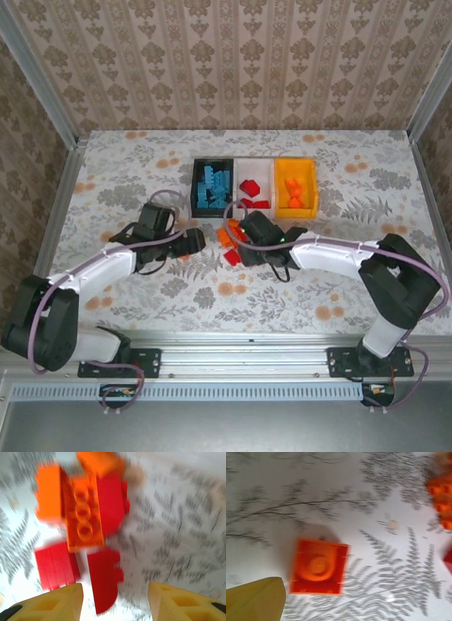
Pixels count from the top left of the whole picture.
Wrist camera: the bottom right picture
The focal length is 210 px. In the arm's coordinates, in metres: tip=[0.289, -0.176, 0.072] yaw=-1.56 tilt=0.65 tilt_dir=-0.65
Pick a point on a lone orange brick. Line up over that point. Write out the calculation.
Lone orange brick: at (318, 566)
Spot straight below the gripper: (347, 566)
Gap right in the image ≈ -0.017 m
Gap up in the image ≈ 0.002 m
Image right, in the arm's axes = (cos(yaw), sin(yaw)) = (cos(-1.56), sin(-1.56)) = (0.011, -1.000)
Image up, in the arm's axes = (-sin(yaw), cos(yaw)) = (1.000, 0.011)
Move = gap right × image right + gap up × image up = -0.017 × (0.011, -1.000) + 0.002 × (1.000, 0.011) = (0.002, 0.017) m
New position = tip + move = (0.289, -0.176) + (0.002, 0.017) = (0.291, -0.159) m
Distance to move = √(0.002² + 0.017²) = 0.017 m
Lined up before moving (within 0.02 m)? 0.017 < 0.02, so yes
